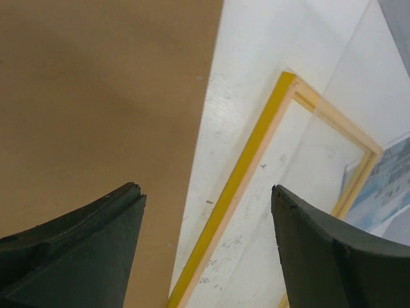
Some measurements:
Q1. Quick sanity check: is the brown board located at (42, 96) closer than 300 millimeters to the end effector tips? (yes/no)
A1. yes

